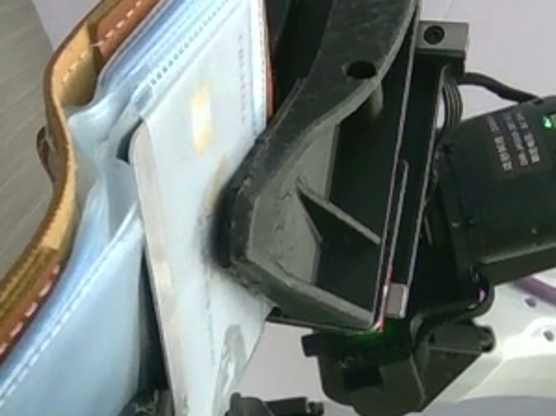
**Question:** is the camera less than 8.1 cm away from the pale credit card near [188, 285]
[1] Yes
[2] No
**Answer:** [2] No

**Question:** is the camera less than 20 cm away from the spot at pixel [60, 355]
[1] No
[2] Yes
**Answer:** [2] Yes

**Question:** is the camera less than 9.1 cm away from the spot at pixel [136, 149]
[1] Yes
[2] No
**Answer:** [2] No

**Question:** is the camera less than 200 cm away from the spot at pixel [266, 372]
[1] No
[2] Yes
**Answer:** [2] Yes

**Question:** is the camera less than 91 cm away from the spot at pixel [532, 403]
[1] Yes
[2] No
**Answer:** [1] Yes

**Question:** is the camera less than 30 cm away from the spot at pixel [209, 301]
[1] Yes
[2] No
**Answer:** [1] Yes

